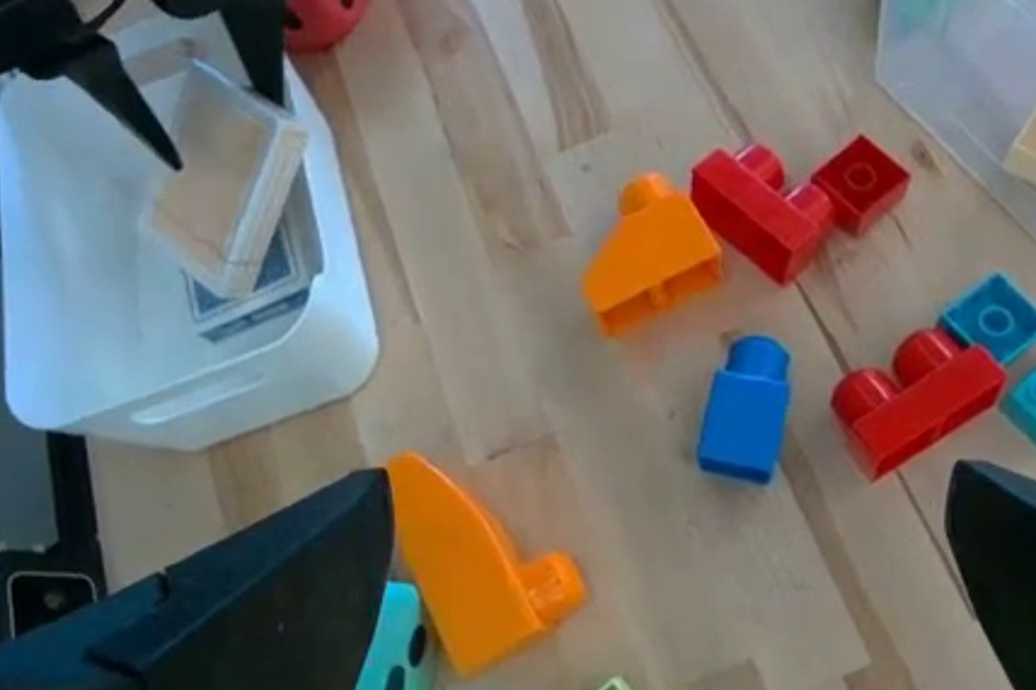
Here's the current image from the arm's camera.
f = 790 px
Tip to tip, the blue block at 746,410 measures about 6.3 cm.
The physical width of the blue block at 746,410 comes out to 3.2 cm.
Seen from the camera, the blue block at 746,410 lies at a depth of 32.5 cm.
